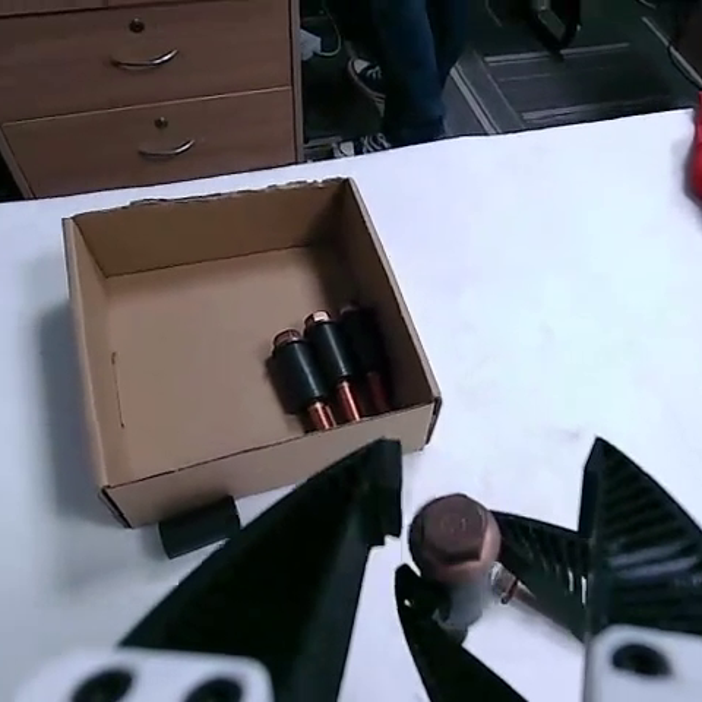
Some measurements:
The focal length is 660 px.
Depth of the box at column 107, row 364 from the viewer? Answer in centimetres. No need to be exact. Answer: 34
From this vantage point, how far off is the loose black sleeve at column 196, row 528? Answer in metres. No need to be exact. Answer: 0.30
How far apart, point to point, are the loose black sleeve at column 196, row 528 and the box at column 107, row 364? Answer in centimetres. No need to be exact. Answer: 10
